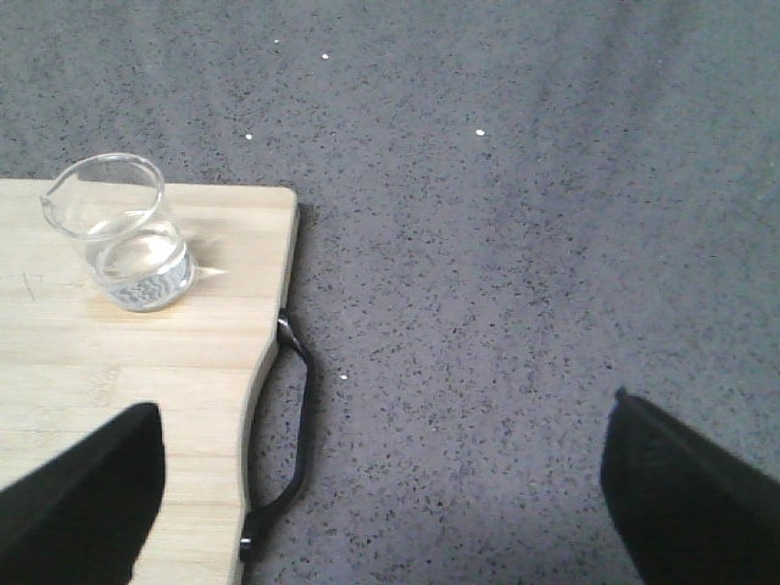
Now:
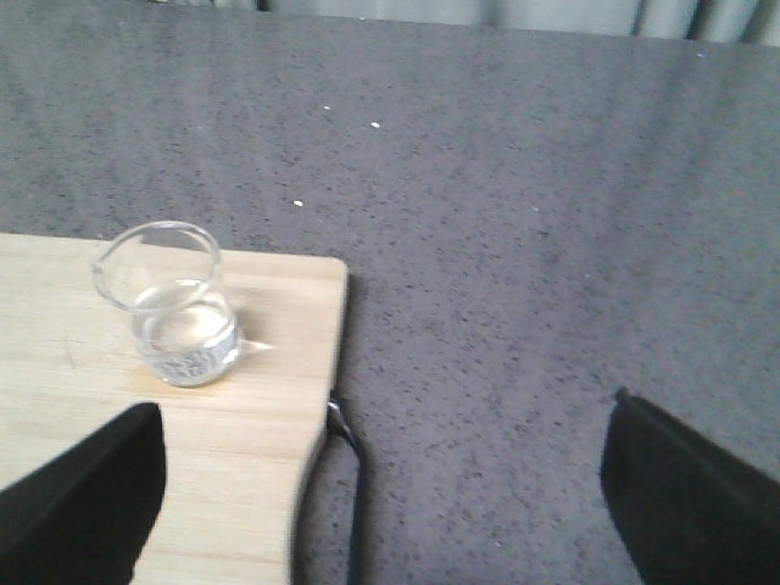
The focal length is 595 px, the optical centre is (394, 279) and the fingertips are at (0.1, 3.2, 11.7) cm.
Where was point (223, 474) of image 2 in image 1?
[181, 386]
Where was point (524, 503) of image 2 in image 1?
[458, 394]
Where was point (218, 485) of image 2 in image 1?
[176, 395]
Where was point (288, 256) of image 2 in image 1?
[239, 187]
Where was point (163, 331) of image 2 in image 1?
[116, 261]
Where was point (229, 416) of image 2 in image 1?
[184, 335]
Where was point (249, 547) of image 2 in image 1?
[206, 446]
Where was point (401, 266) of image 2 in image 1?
[349, 192]
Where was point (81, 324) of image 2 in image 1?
[39, 260]
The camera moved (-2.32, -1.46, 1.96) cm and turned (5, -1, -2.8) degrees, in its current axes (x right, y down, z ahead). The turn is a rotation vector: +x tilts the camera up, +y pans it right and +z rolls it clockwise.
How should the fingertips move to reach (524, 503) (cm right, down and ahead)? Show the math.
In image 1: (458, 394)
Lens distortion: small
With the camera's turn undone = (458, 394) rotated by (-5, 1, 2.8) degrees = (463, 453)
Parallax in x = 463 - 524 = -61 px
Pixels from centre = 463 - 394 = 69 px
Depth = (focal length * move right - pixels from centre * move ahead) / parallax = (595 * (-2.32) - 69 * 1.96) / (-61) = (-1380.4 - 135.24) / (-61) = -1515.64 / (-61) = 24.8 cm
Right of the camera = (x - centre x) * depth / focal length = (524 - 394) * 24.8 / 595 = 5.4 cm
Down from the camera = (y - centre y) * depth / focal length = (503 - 279) * 24.8 / 595 = 9.3 cm
From the fingertips = (right, down, depth) - fingertips = (5.4, 9.3, 24.8) - (0.1, 3.2, 11.7) = (5.3, 6.1, 13.1) cm
Between the fingers? no
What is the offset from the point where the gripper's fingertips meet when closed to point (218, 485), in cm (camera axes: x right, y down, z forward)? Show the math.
In image 1: (176, 395)
Lens distortion: small
With the camera's turn undone = (176, 395) rotated by (-5, 1, 2.8) degrees = (177, 438)
Parallax in y = 438 - 485 = -47 px
Pixels from centre = 438 - 279 = 159 px
Depth = (focal length * move down - pixels from centre * move ahead) / parallax = (595 * (-1.46) - 159 * 1.96) / (-47) = (-868.7 - 311.64) / (-47) = -1180.34 / (-47) = 25.1 cm
Right of the camera ~ -7.3 cm
Down from the camera ~ 8.6 cm
From the fingertips = (right, down, depth) - fingertips = (-7.3, 8.6, 25.1) - (0.1, 3.2, 11.7) = (-7.4, 5.4, 13.4) cm
Between the fingers? no
